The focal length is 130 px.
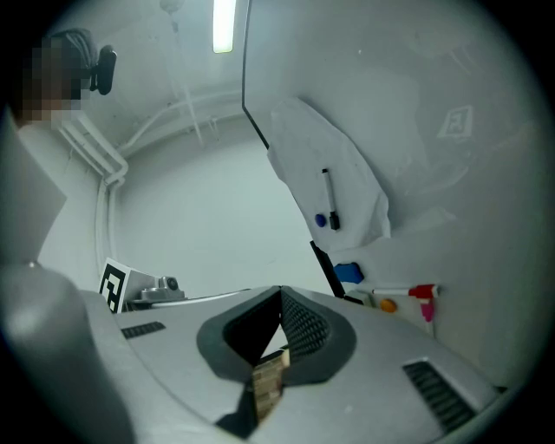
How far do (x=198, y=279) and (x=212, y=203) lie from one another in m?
0.888

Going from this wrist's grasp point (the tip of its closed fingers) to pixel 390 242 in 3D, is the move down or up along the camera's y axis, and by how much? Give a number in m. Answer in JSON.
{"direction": "up", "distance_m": 0.025}

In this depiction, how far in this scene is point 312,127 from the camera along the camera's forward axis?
0.175 m

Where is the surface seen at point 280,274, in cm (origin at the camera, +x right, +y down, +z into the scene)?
(1.7, 59.5, 140.6)

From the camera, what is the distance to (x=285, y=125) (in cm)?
22.1

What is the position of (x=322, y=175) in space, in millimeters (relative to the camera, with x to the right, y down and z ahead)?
(71, -76, 205)

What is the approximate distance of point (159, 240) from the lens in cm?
122.2

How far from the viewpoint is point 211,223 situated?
1.410 m

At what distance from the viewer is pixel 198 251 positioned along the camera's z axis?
129.8cm

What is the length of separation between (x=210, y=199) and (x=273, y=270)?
1123mm

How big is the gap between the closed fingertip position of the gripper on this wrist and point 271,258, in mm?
1387

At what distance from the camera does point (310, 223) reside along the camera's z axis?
0.311 meters

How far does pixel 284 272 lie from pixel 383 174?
144.5cm

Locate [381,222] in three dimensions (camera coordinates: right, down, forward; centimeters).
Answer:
(12.5, 0.1, 13.7)

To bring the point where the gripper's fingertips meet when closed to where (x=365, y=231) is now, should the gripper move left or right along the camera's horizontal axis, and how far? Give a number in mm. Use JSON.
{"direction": "right", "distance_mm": 131}

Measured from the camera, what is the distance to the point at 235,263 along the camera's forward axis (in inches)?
53.07

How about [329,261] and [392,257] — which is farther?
[329,261]

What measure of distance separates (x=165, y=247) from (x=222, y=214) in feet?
2.604

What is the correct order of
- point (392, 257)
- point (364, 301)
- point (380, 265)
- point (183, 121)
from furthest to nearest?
1. point (183, 121)
2. point (364, 301)
3. point (380, 265)
4. point (392, 257)

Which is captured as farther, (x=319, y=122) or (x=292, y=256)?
(x=292, y=256)

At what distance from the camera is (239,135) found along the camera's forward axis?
1846 mm

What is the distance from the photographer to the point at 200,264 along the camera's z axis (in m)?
1.267

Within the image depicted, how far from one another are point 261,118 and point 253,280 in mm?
1399

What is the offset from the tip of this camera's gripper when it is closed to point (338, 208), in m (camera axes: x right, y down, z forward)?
(0.109, -0.075, 0.106)

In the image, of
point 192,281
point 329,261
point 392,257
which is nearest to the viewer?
point 392,257

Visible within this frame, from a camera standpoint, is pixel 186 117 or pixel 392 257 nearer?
pixel 392 257

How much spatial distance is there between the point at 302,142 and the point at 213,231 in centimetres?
143.5
